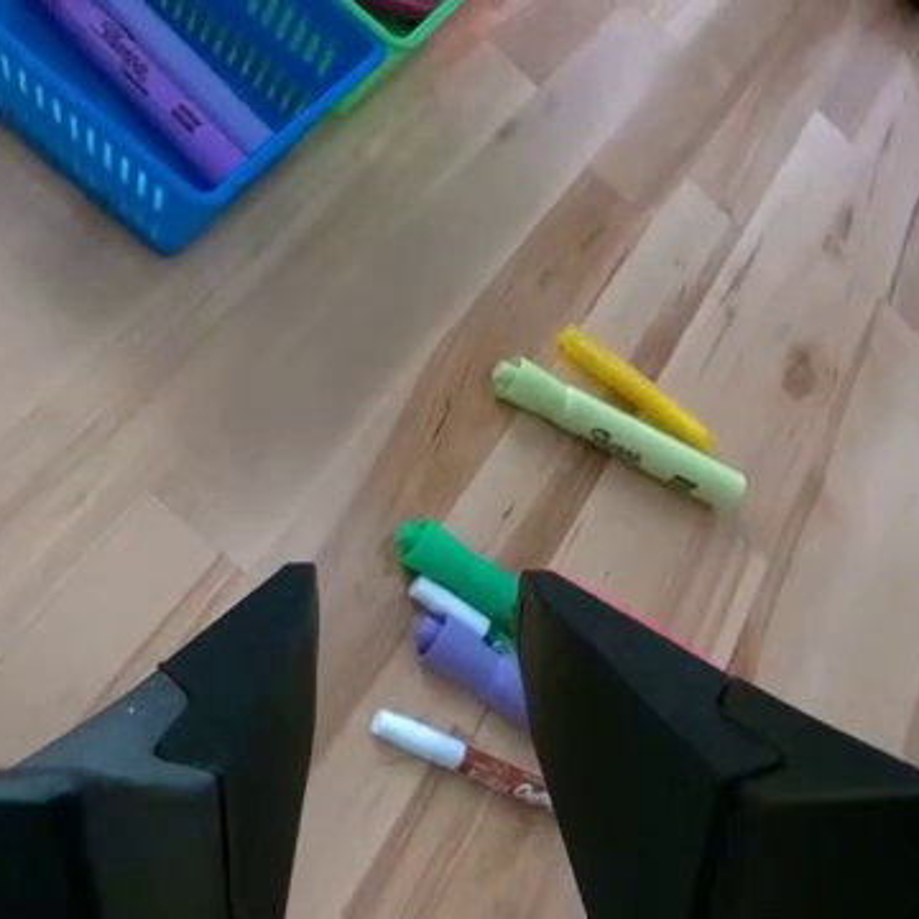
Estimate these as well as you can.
Operator: To find the pale yellow-green marker at 700,476 in a copy of this photo flipped top-to-bottom, should you look on the right or left?
Robot: right
Operator: Sorting the image centre and the pale yellow-green marker at 700,476 by x descending, which comes first, the object or the centre?
Robot: the object
